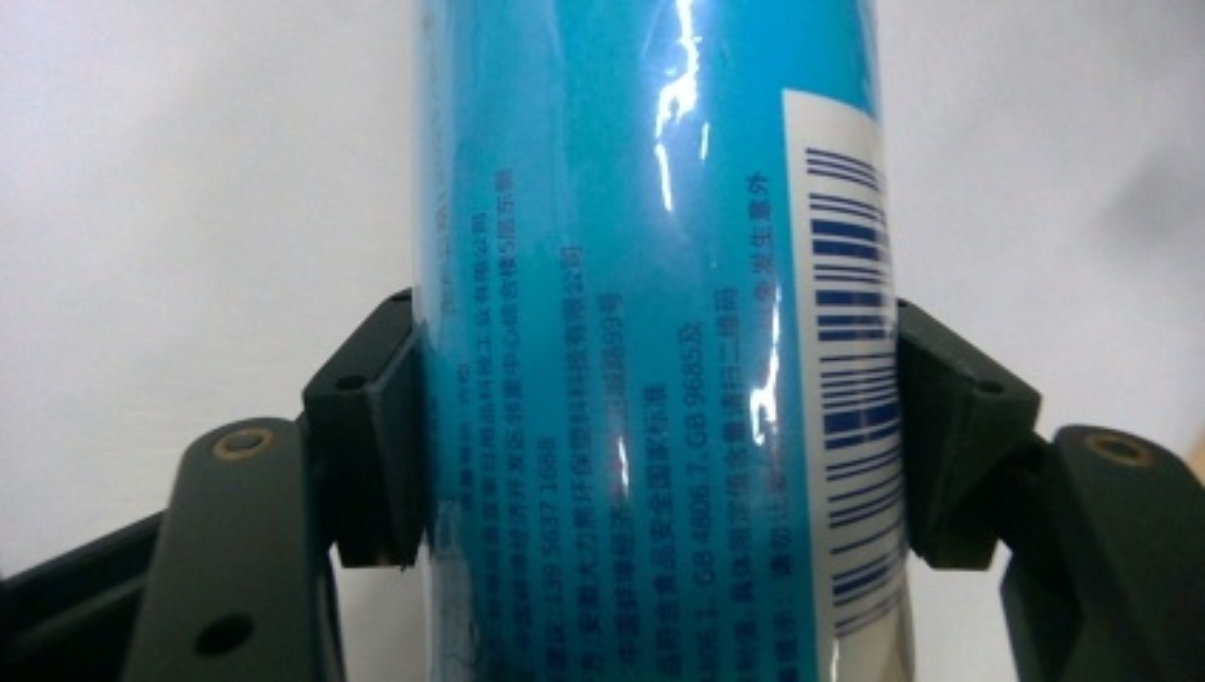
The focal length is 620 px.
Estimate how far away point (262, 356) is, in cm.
14.0
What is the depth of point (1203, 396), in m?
0.17
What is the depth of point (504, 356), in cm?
7.1
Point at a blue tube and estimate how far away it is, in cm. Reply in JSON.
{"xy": [657, 299], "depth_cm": 6.7}
